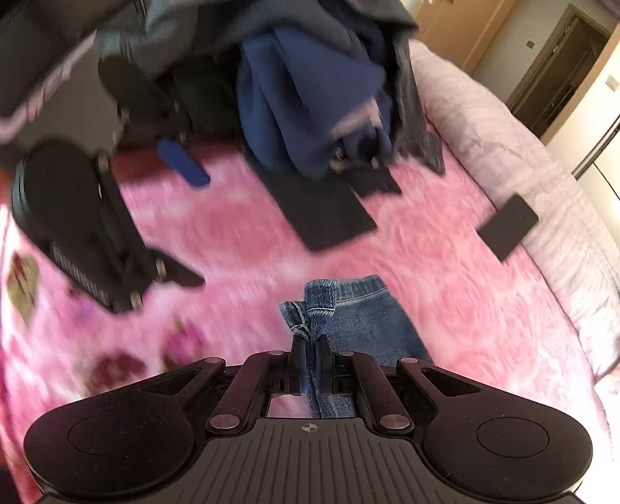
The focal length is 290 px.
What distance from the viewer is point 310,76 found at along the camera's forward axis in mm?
215

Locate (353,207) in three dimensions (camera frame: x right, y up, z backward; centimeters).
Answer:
(6.4, 7.7, -34.5)

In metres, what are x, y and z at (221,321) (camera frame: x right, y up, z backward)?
(-0.065, -0.041, -0.231)

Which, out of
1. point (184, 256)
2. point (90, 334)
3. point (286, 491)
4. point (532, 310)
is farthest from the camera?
point (532, 310)

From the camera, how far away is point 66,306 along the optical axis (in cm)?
18.8

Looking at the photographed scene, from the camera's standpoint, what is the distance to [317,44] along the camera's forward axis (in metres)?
0.20

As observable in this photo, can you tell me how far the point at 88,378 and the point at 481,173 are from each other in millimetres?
679

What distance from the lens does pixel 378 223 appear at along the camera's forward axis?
0.35 m

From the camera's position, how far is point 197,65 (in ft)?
0.81

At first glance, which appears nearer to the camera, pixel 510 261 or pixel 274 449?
pixel 274 449

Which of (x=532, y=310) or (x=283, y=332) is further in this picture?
(x=532, y=310)

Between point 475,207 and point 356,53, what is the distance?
37.6 cm

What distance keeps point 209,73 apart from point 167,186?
13.8 centimetres

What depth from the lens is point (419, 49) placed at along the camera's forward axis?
1.667ft

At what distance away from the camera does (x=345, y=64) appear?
0.22 metres

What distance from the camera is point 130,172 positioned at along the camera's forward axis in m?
0.27

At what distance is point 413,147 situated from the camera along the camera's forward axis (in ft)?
1.54

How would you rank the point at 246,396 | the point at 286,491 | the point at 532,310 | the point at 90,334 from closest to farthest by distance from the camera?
the point at 286,491 → the point at 246,396 → the point at 90,334 → the point at 532,310

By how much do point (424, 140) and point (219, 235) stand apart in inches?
16.75

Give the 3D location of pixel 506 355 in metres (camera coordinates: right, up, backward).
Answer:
(0.278, -0.113, -0.312)

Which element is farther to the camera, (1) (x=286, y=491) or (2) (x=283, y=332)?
(2) (x=283, y=332)

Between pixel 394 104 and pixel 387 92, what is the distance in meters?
0.02

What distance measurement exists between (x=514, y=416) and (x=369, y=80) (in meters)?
0.30
